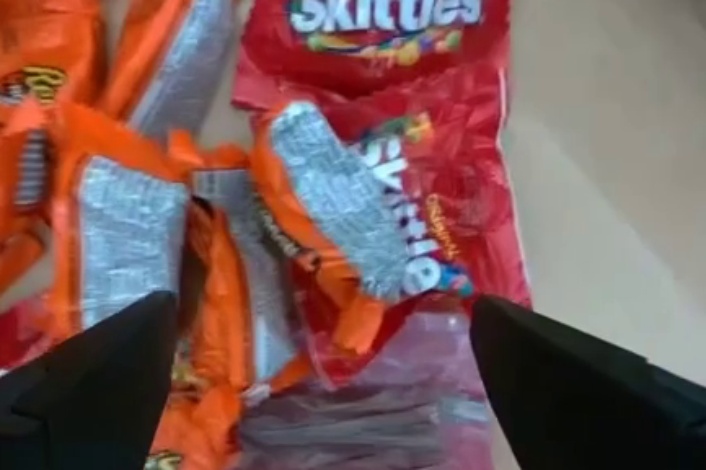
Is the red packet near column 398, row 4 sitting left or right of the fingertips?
Right for the red packet near column 398, row 4.
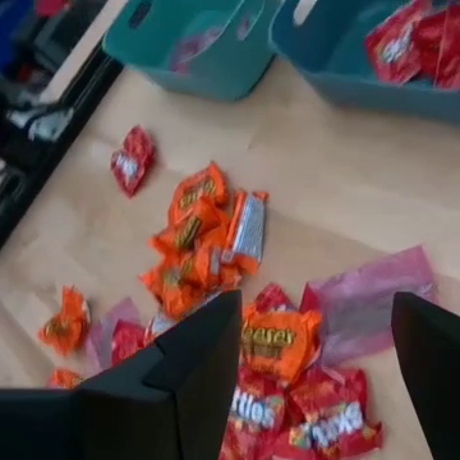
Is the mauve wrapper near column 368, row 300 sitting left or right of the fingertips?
Right for the mauve wrapper near column 368, row 300.
